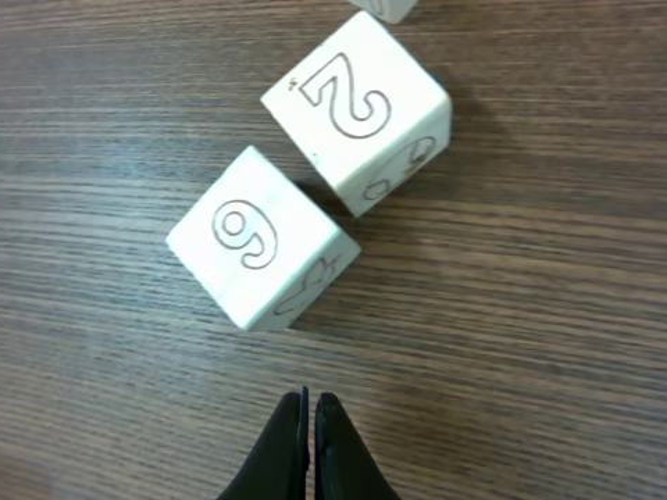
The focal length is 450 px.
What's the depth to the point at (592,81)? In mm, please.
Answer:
118 mm from the camera.
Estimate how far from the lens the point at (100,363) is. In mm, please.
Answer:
Maybe 139 mm.
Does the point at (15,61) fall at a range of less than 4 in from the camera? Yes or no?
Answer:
no
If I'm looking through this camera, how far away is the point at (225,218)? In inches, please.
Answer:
About 4.0 in from the camera.
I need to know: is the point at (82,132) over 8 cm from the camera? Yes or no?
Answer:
yes
